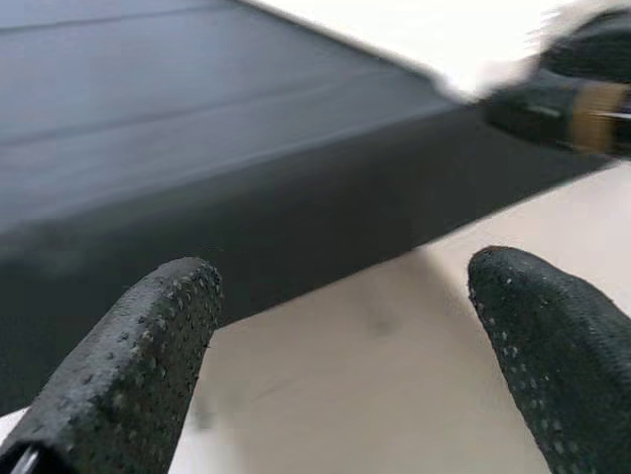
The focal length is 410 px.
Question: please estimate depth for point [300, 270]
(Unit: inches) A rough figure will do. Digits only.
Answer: 10

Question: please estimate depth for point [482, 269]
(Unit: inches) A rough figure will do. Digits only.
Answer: 4

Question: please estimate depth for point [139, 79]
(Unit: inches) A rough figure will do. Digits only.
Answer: 11

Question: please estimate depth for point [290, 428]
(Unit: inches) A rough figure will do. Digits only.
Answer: 31

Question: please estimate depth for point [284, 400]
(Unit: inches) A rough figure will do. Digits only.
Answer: 32

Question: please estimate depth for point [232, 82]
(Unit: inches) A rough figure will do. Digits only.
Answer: 11

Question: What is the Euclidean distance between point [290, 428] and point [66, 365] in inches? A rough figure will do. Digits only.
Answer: 32

